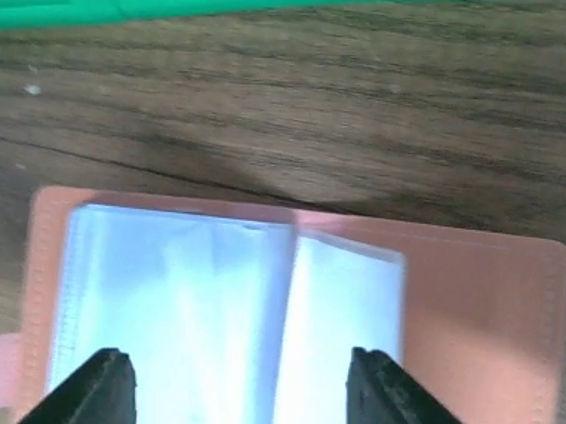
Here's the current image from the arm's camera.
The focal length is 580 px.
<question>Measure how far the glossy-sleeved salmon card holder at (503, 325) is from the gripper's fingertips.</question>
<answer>Roughly 0.089 m.</answer>
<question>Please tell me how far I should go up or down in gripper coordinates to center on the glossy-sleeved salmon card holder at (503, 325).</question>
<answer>Down by 0.028 m.</answer>
